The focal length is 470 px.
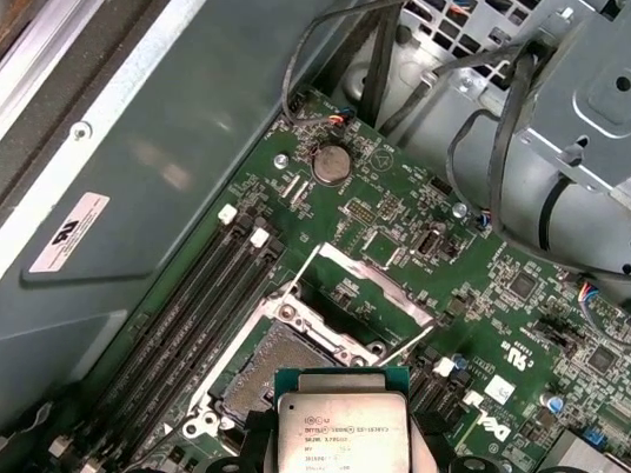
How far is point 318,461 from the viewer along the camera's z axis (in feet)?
0.473

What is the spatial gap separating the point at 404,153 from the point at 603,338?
0.148m

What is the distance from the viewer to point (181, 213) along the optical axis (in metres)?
0.228

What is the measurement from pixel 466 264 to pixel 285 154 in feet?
0.379

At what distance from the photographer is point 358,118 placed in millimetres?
270

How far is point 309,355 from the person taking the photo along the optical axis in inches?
9.76

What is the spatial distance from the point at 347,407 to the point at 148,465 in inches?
6.28

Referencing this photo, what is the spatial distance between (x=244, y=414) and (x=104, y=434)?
7.8 cm

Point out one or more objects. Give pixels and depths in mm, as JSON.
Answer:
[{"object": "cpu cover", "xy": [377, 279], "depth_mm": 253}]

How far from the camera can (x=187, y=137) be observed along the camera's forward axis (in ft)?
0.574

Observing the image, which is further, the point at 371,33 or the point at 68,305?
the point at 371,33

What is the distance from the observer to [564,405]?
0.813 ft

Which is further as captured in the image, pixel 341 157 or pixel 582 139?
pixel 341 157

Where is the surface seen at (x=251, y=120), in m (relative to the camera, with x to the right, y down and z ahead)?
(-0.032, -0.057, 0.231)

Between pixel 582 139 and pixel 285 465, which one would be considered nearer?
pixel 285 465

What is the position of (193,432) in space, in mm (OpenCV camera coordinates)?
(-66, 106, 249)

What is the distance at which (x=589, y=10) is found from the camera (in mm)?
176

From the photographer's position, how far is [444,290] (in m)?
0.252
